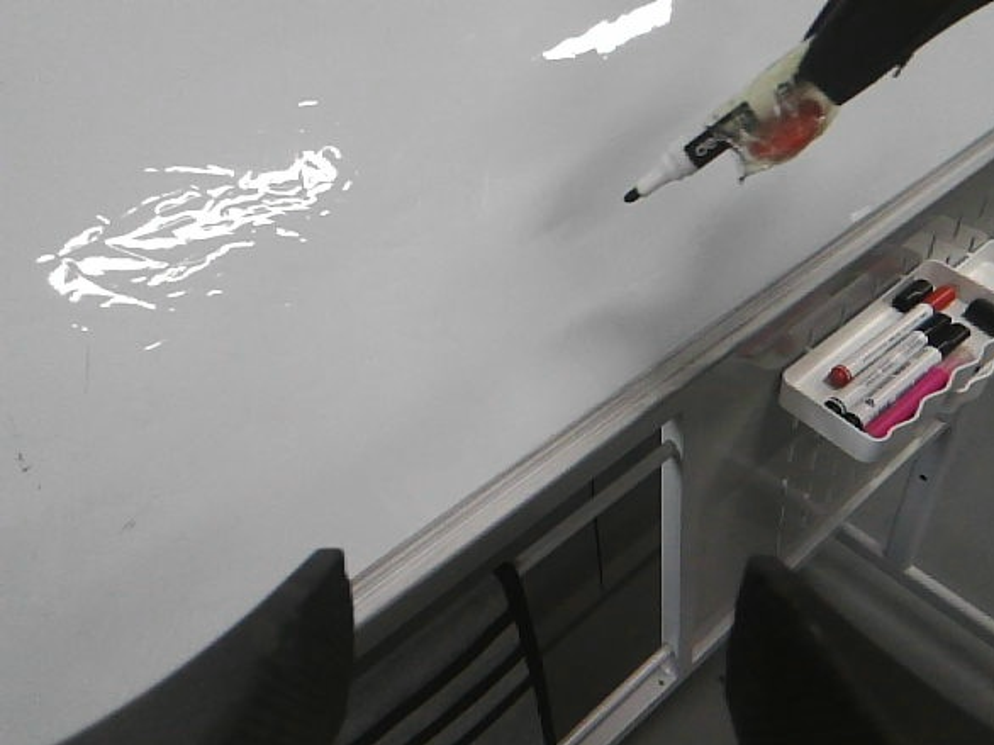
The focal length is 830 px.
* **left or right from the jaws to the whiteboard at pixel (329, 262):** Left.
* **gripper approach distance the whiteboard at pixel (329, 262):** 0.24 metres.
